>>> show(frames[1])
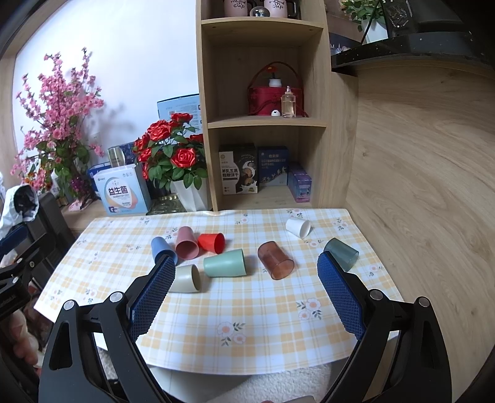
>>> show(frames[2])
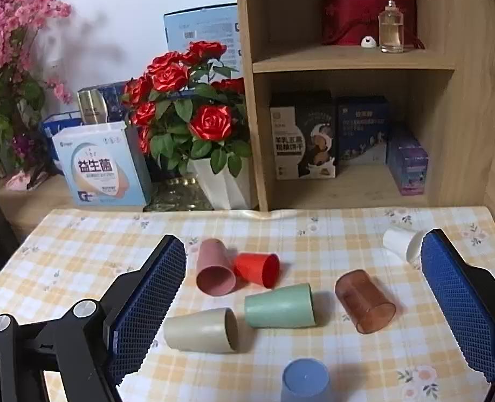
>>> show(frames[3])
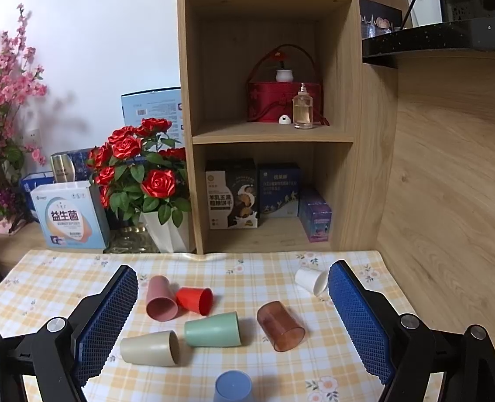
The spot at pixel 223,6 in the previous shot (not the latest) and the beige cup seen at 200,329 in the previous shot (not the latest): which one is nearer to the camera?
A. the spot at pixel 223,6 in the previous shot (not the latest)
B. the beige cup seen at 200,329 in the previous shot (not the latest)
B.

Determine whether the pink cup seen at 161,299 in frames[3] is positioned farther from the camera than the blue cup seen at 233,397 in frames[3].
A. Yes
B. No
A.

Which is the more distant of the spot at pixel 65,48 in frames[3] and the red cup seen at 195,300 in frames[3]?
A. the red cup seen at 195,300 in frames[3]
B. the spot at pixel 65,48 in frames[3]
B.

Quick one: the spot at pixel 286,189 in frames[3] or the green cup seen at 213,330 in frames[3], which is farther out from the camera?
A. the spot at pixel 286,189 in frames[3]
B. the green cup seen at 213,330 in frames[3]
A.

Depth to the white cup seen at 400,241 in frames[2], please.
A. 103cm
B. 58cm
B.

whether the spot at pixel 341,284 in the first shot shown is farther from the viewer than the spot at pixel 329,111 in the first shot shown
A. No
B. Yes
A.

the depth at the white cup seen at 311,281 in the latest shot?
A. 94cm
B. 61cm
B.

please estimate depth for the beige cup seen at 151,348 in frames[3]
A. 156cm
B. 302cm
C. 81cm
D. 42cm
D.

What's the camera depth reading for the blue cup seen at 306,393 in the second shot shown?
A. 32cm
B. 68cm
A.

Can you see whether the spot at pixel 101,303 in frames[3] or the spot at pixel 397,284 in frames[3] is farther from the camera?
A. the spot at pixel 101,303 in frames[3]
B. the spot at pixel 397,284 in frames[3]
B.

